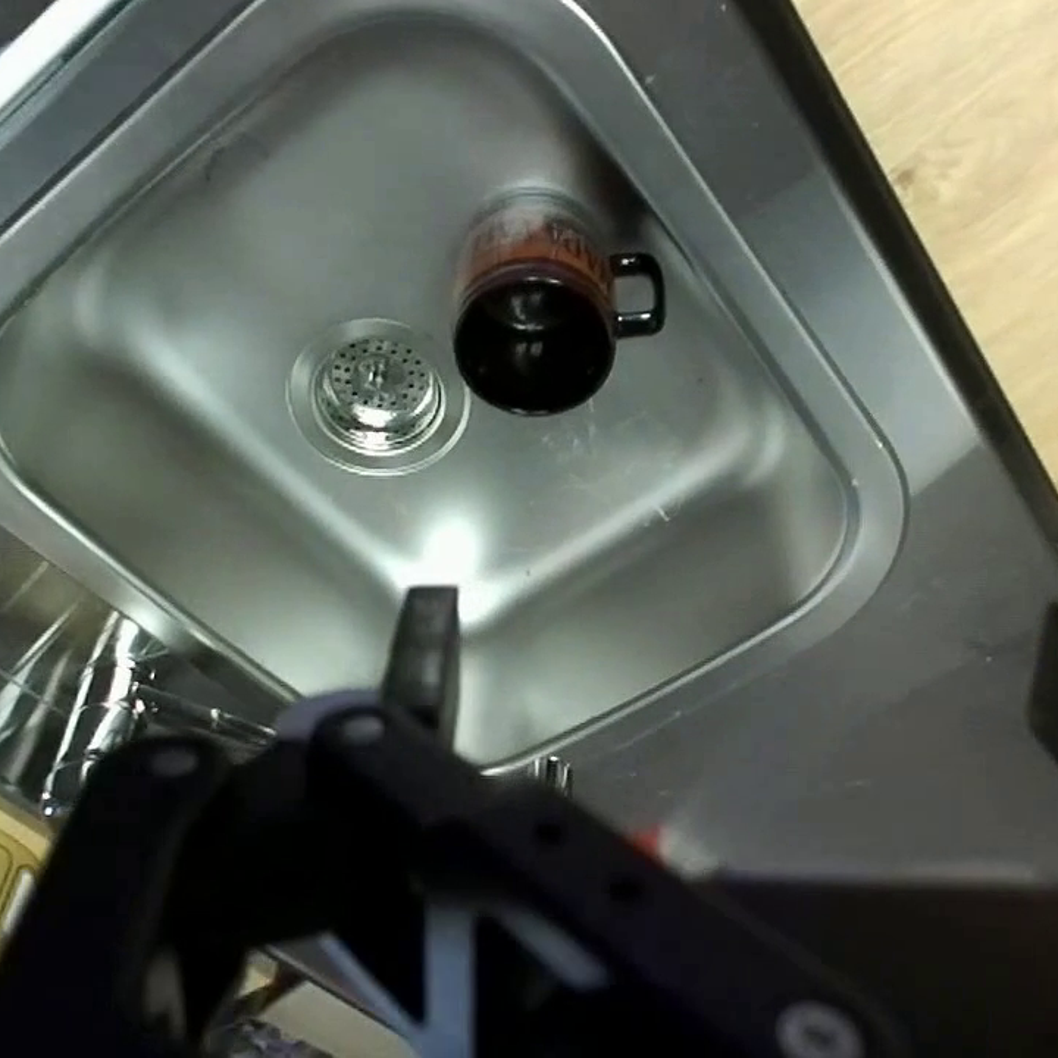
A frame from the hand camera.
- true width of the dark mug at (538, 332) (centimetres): 10
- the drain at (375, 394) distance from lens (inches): 28
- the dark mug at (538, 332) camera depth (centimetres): 57
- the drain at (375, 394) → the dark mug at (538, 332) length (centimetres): 17
